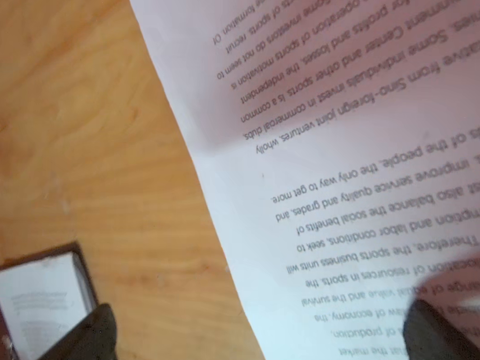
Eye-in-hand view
Q: Compute the lateral displacement of the paper sheet at (430, 56) from the center of the fingertips.
A) right: 4.7 cm B) left: 4.7 cm
A: A
Q: By how much should the gripper move forward to bring its tips level with the paper sheet at (430, 56)?
A) 1.0 cm B) 0.5 cm C) 2.2 cm D) 4.5 cm
A: C
Q: Please report the up or down distance, in the wrist camera image, between the gripper's pointing line and the paper sheet at (430, 56).
A) up: 7.1 cm B) down: 7.1 cm
A: A
